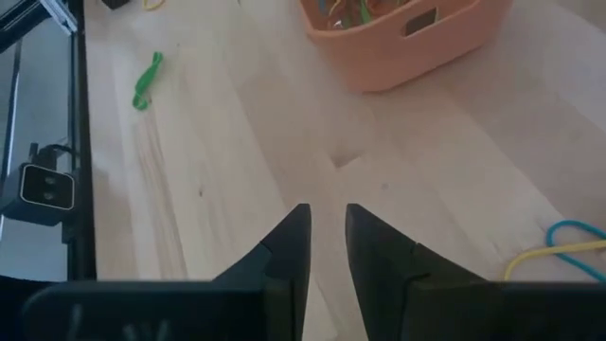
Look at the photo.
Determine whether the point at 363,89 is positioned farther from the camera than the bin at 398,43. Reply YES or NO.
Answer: YES
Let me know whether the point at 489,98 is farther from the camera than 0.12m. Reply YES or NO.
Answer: YES
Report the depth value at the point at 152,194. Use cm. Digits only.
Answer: 28.1
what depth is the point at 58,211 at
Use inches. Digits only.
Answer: 11.2
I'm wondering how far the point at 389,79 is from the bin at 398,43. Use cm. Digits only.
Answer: 3.7
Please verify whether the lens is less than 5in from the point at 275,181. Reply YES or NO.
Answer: NO
